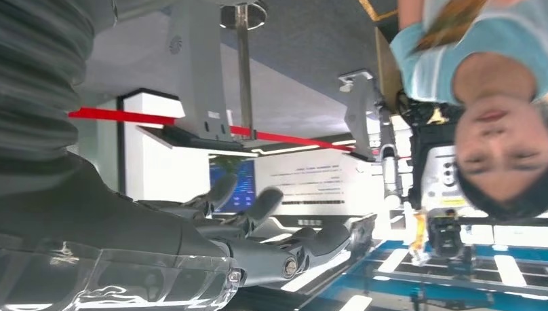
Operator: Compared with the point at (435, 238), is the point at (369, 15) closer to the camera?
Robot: no
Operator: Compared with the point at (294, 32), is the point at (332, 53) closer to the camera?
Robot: no
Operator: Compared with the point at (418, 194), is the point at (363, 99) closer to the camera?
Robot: no
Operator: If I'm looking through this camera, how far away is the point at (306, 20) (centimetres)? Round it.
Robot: 225
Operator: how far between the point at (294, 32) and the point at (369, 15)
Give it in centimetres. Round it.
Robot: 59
